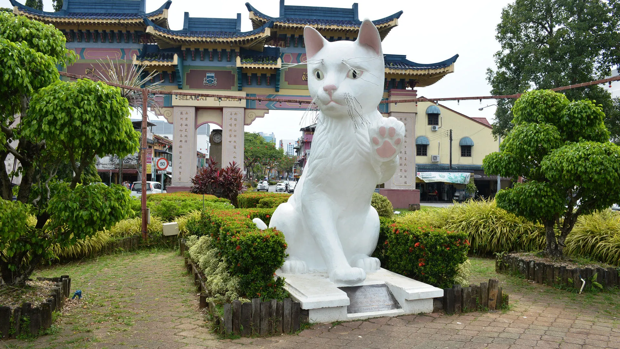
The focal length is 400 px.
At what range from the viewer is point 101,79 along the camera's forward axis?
14219 mm

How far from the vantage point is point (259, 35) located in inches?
606

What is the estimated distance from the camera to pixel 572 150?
16.5 feet

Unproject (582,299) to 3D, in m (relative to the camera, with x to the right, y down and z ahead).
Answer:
(3.22, 1.48, 4.76)

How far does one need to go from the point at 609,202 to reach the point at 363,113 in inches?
148

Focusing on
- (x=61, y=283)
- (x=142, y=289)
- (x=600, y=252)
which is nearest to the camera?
(x=61, y=283)

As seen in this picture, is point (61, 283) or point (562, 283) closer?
point (61, 283)

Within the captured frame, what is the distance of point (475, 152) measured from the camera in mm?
27297

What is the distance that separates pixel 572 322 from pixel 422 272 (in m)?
1.45

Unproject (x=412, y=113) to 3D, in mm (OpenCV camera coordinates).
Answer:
(4301, -2553, 16844)

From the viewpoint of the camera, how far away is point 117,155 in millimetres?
4020

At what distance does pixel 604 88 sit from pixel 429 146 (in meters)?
11.1

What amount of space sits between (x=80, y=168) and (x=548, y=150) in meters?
5.72

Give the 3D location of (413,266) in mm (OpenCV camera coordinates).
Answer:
(1138, 1007, 4402)

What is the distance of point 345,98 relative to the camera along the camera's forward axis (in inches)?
150

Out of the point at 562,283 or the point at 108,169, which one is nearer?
the point at 562,283

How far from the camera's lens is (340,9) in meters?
17.7

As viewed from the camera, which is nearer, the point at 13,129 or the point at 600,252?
the point at 13,129

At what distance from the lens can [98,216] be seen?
3.53 m

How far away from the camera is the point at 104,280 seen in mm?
5605

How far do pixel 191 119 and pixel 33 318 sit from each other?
1290 centimetres

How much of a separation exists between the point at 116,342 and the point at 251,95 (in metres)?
13.7

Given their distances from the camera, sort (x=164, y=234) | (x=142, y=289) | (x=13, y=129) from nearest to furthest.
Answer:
(x=13, y=129)
(x=142, y=289)
(x=164, y=234)
